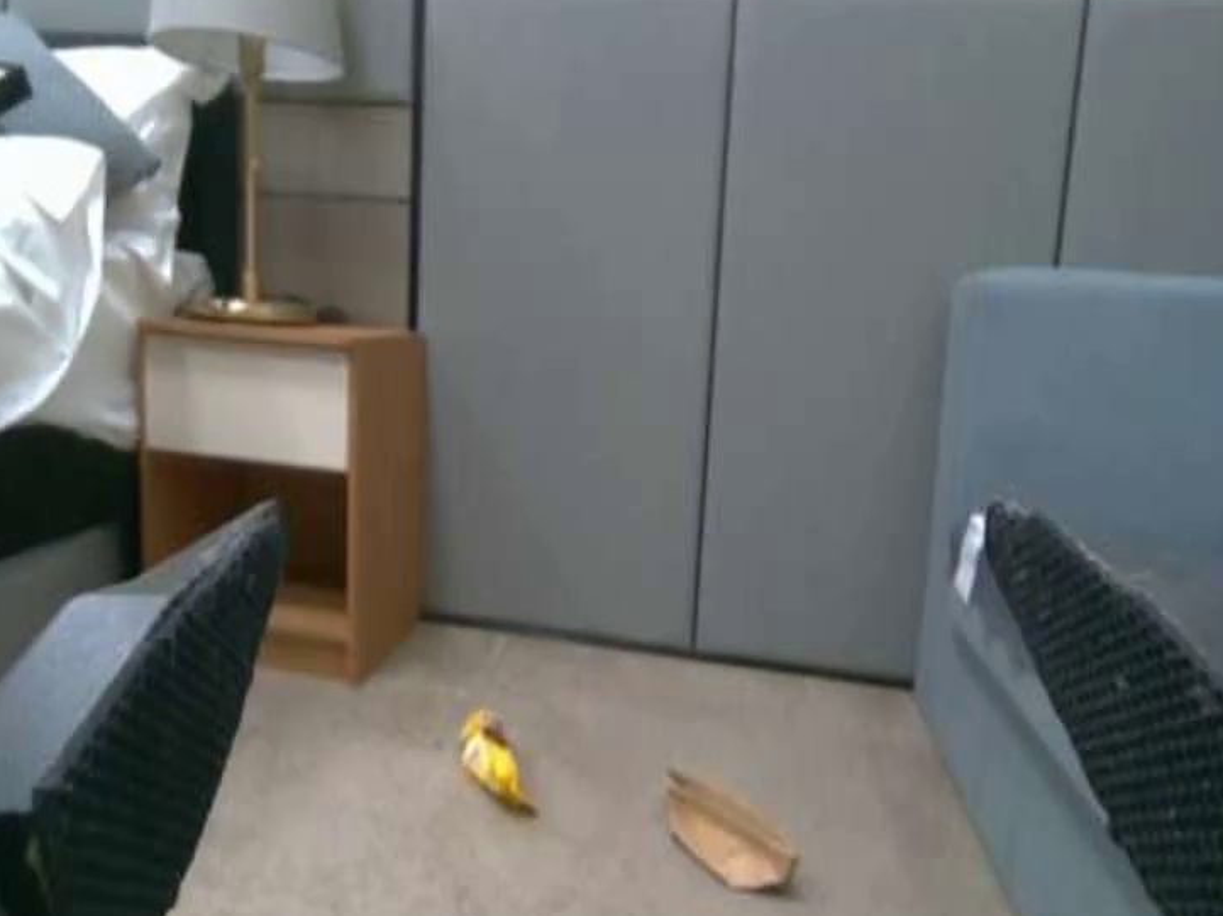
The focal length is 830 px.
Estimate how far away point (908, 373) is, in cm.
135.2
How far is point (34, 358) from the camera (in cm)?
99.9
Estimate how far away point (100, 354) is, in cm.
115.7
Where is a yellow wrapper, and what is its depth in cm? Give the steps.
Pixel: (493, 757)
Opposite edges: (468, 717), (515, 811)
Apparent size = √((515 - 468)² + (811 - 717)²) = 105 px
Physical size ≈ 12.8 cm
Depth = focal length · physical size / apparent size = 830 · 12.8 / 105 = 101.2 cm
